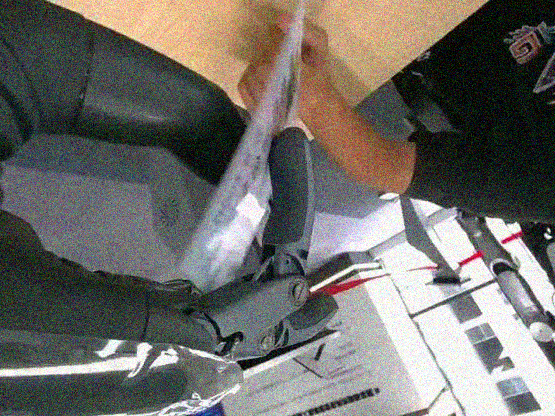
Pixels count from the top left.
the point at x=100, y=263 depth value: 2.5 meters
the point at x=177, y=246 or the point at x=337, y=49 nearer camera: the point at x=337, y=49
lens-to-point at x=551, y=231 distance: 1.6 meters
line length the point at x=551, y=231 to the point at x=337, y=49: 1.5 meters
